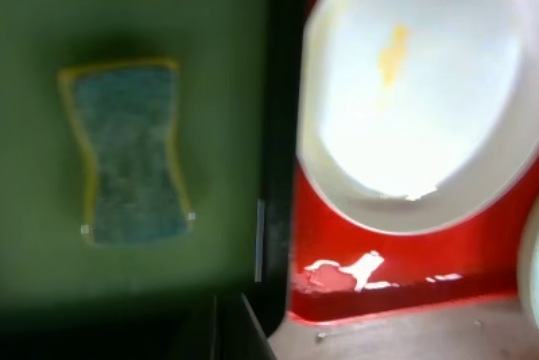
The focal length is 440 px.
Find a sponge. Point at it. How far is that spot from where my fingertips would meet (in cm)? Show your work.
Where the fingertips would meet: at (222, 316), depth ≈ 9.5 cm
Sponge: at (119, 95), depth ≈ 20.7 cm
Forward = object depth - fingertip depth = 20.7 - 9.5 = 11.2 cm
Right of the fingertips ≈ -5.0 cm
Down from the fingertips ≈ -6.5 cm
Total distance = √(forward² + right² + down²) = √(11.2² + (-5.0)² + (-6.5)²) = 13.9 cm
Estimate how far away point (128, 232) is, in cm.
23.0
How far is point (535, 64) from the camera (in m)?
0.28
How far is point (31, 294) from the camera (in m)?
0.25
